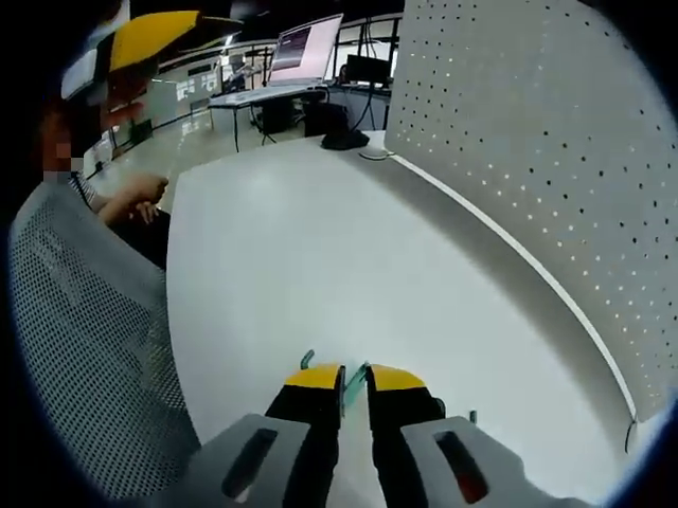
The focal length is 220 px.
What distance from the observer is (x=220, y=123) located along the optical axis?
9.161 ft

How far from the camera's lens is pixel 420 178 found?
335mm

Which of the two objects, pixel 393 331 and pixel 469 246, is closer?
pixel 393 331

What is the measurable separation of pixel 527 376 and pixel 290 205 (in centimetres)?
30.1

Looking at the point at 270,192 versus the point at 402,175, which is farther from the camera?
the point at 402,175

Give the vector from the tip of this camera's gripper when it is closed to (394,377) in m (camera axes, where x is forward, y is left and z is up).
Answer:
(-0.040, -0.008, 0.003)

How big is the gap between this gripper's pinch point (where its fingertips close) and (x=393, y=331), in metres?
0.03

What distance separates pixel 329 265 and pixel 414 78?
319mm

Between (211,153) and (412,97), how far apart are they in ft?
10.00

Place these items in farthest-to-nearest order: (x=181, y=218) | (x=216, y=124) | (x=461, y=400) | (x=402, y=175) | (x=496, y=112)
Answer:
(x=216, y=124) > (x=402, y=175) > (x=181, y=218) > (x=496, y=112) > (x=461, y=400)

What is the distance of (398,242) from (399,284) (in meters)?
0.05

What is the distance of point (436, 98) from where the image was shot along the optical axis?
24.6 centimetres

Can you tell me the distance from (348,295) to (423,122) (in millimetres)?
292

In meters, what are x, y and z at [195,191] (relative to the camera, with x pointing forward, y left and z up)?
(0.275, 0.242, 0.107)

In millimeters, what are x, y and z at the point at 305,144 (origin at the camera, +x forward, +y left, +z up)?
(412, 94, 237)

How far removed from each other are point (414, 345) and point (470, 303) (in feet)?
0.23

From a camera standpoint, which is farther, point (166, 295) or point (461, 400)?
point (166, 295)

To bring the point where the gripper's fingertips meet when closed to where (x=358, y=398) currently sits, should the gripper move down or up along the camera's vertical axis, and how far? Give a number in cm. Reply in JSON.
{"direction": "down", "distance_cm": 3.2}

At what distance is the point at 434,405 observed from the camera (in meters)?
0.07

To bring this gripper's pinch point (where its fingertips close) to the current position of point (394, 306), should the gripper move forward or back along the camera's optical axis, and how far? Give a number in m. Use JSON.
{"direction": "forward", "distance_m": 0.043}

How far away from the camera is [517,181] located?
20.3cm

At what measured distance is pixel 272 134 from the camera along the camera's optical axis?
284.7 cm

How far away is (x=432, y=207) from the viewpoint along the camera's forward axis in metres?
0.28

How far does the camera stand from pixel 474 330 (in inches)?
6.23

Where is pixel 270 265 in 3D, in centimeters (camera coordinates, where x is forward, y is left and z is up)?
(18.9, 7.1, -0.5)

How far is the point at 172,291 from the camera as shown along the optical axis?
15.7 centimetres

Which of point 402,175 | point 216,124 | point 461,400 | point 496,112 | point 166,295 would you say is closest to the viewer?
point 461,400
